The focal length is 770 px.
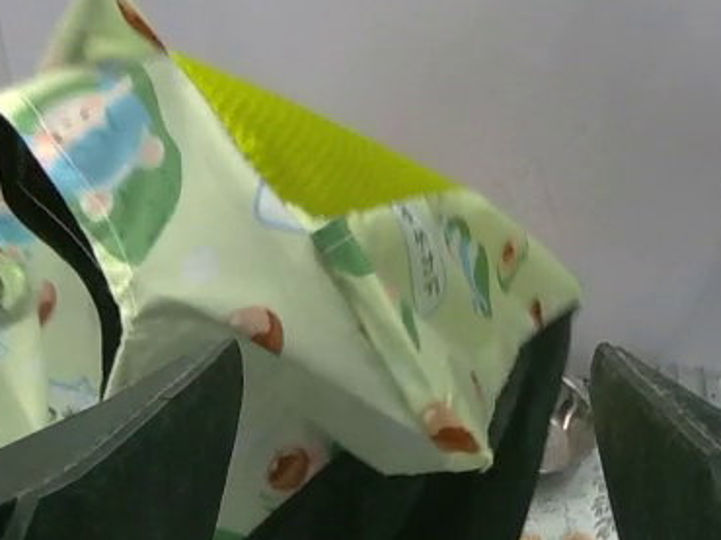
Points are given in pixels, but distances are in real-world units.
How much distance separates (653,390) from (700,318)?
2.343 ft

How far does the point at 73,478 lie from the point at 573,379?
0.787m

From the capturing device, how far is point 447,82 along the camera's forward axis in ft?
2.223

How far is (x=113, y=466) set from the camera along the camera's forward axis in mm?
91

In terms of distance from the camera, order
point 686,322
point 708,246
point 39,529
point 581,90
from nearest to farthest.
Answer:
point 39,529, point 581,90, point 708,246, point 686,322

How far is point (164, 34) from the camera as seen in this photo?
0.738 metres

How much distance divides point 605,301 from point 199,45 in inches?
18.56

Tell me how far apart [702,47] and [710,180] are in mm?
124

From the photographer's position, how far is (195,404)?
0.398 feet

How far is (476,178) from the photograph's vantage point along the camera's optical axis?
725 mm

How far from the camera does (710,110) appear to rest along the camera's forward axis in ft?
2.055

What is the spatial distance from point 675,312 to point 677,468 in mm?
720

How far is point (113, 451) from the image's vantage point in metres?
0.092

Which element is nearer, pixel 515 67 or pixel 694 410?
pixel 694 410

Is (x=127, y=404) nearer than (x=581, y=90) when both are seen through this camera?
Yes

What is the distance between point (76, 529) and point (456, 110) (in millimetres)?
644

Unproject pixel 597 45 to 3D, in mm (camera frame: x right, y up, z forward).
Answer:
(197, 187, 621)

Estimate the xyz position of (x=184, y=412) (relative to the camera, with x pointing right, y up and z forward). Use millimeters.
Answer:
(-26, -21, 116)

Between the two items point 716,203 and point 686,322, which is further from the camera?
point 686,322

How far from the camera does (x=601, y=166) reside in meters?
0.684

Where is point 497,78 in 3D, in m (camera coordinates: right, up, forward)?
(0.121, 0.167, 0.663)

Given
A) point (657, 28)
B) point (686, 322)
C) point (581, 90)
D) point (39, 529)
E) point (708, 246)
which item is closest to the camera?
point (39, 529)

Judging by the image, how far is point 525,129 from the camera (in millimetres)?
683
